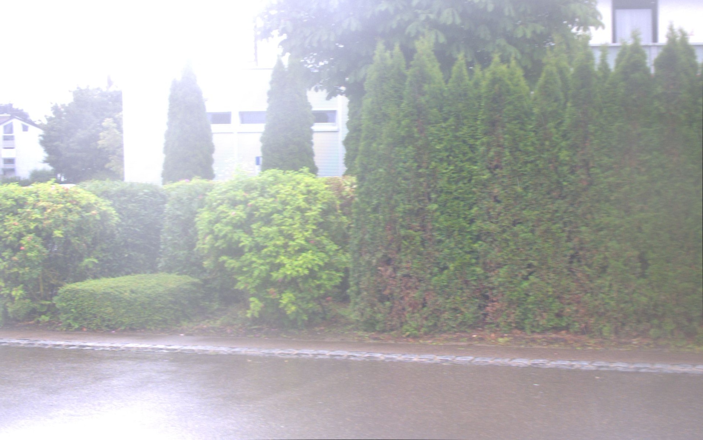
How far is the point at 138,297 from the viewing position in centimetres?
1399

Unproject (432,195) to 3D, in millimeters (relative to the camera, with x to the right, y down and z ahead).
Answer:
(853, -204, 12772)

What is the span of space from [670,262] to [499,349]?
6.17 ft

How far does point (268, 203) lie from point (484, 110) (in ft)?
8.35

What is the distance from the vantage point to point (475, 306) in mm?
12661

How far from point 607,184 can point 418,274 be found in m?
2.12

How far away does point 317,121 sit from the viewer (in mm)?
26071

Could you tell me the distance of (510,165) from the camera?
492 inches

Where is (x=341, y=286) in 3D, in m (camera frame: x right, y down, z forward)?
(-0.09, 0.75, 13.44)

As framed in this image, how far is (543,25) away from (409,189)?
210 inches

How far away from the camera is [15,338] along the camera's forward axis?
1414cm

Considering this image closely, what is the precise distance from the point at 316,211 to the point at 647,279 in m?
3.57

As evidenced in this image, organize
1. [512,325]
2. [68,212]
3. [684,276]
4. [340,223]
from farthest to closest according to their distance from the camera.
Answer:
[68,212]
[340,223]
[512,325]
[684,276]

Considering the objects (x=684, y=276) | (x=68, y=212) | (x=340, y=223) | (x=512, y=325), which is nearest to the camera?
(x=684, y=276)

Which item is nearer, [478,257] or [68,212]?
[478,257]

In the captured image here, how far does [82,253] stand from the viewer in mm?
15535

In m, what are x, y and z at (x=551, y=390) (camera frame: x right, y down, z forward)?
(1.99, 1.71, 12.37)

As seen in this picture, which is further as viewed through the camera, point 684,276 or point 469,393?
point 469,393

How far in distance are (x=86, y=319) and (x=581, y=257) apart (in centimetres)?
569

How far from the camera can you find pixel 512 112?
41.1ft

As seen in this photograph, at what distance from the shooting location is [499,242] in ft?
41.2

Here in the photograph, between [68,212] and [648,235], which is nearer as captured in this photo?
[648,235]

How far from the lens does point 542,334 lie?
12.5 meters
